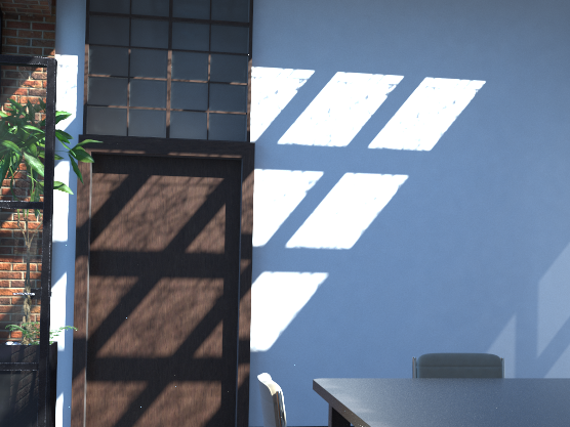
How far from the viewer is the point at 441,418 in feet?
11.5

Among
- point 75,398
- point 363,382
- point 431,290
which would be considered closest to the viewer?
point 363,382

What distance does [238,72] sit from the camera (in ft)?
24.9

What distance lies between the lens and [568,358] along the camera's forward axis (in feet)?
25.6

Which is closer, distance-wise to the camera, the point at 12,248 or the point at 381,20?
the point at 12,248

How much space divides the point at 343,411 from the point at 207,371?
12.5 feet

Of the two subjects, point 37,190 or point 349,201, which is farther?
point 349,201

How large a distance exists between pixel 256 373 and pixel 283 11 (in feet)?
9.93

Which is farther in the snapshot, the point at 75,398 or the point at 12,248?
the point at 75,398

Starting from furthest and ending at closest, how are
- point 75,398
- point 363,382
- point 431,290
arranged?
point 431,290
point 75,398
point 363,382

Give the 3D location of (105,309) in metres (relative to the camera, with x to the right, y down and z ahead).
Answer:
(-1.45, 0.78, 7.44)

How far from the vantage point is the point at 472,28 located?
7.89m

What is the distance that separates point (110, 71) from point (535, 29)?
3.67 meters

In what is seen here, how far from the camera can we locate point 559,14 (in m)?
7.99

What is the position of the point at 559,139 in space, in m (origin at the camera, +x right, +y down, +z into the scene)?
(2.42, -0.65, 7.92)

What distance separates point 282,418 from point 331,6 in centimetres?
492

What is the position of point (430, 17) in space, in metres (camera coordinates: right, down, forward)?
(1.25, -1.69, 7.85)

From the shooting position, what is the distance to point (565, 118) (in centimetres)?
794

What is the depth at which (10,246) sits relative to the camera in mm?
4790

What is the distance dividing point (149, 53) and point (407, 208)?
97.8 inches

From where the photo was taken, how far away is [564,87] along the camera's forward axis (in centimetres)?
796

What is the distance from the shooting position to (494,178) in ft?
25.7

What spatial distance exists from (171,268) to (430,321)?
2223mm
